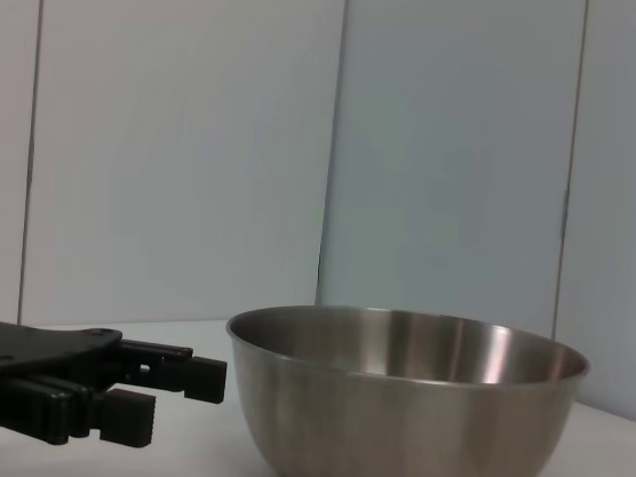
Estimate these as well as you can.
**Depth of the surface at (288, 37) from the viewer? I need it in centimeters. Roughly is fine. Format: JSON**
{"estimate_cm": 94}

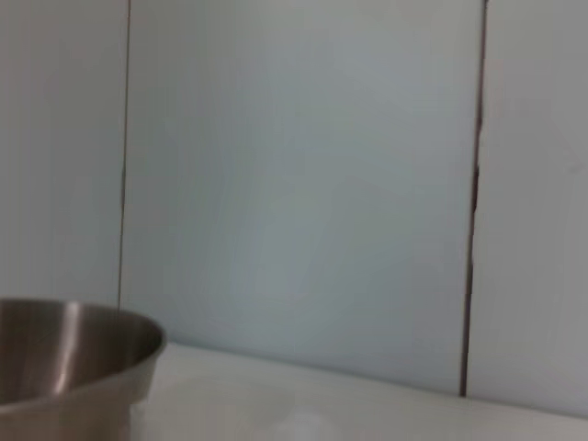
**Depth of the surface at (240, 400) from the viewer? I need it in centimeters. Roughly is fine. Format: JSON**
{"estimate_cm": 48}

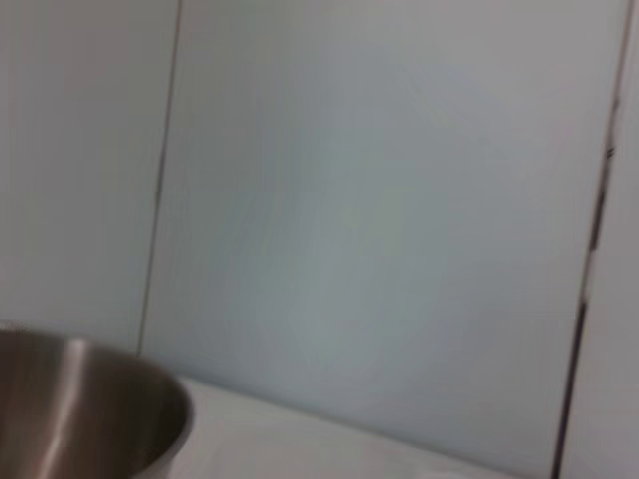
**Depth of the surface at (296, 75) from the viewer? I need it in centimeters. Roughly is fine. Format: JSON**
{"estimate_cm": 54}

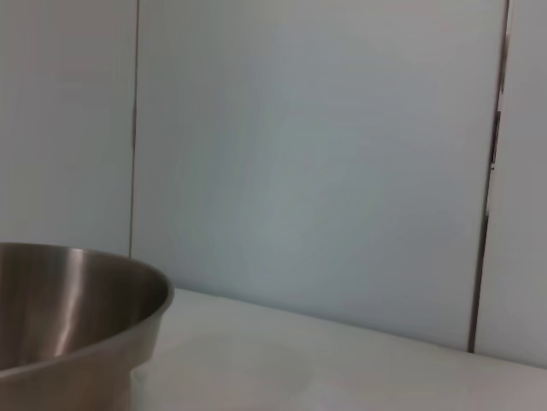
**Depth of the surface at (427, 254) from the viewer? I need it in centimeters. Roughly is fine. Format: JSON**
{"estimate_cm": 49}

